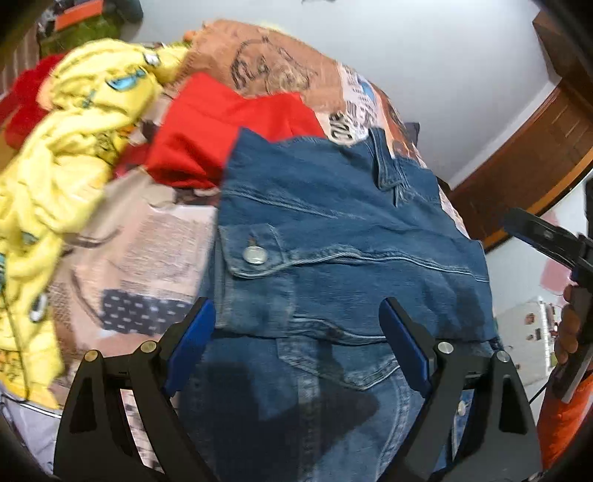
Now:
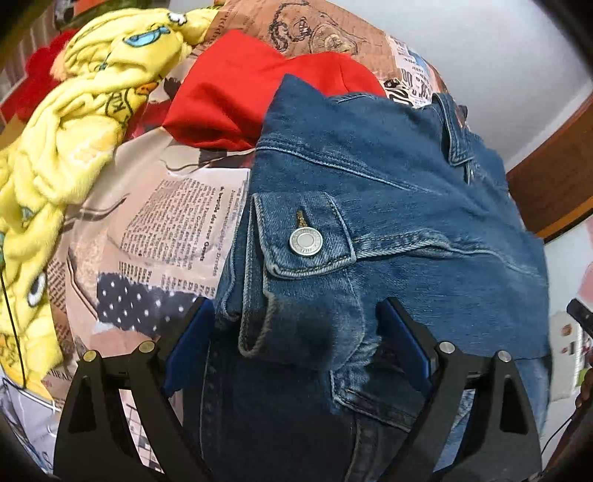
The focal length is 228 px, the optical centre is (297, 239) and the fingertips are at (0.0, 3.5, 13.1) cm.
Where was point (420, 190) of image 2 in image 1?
[345, 216]
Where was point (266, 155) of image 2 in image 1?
[227, 198]
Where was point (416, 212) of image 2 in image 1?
[338, 233]
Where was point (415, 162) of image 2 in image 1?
[344, 193]
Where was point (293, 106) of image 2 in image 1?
[247, 155]
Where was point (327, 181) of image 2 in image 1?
[271, 215]
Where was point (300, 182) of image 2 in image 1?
[252, 217]
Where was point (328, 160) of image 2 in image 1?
[272, 200]
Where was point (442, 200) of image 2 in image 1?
[363, 222]
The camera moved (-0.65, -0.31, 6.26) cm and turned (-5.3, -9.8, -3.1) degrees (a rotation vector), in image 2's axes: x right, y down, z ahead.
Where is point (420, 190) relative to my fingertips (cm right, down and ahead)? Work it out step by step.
In image 1: (345, 216)
Lens distortion: too large to triangulate
Depth by eye: about 16.4 cm
Right of the camera: about 10.1 cm
Down from the camera: about -4.0 cm
Offset = (right, down, depth) - fingertips = (10.1, -4.0, 16.4) - (0.0, 3.5, 13.1) = (10.1, -7.5, 3.3) cm
Between the fingers? no
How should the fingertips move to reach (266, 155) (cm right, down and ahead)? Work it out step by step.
In image 1: (227, 198)
Lens distortion: too large to triangulate
Depth by eye: about 14.9 cm
Right of the camera: about -2.1 cm
Down from the camera: about -5.8 cm
Offset = (right, down, depth) - fingertips = (-2.1, -5.8, 14.9) - (0.0, 3.5, 13.1) = (-2.1, -9.3, 1.8) cm
Between the fingers? no
